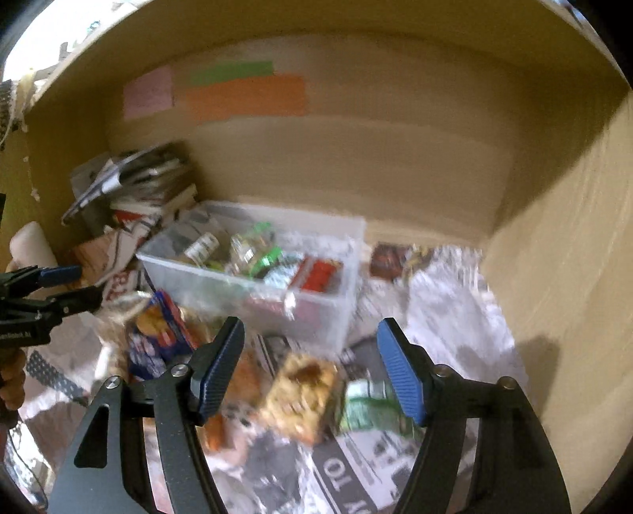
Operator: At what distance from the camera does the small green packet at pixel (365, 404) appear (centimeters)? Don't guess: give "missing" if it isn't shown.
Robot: around 16.8 cm
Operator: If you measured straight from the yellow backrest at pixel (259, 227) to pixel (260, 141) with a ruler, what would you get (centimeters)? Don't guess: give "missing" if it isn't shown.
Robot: missing
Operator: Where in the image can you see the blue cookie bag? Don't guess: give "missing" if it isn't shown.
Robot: (158, 336)
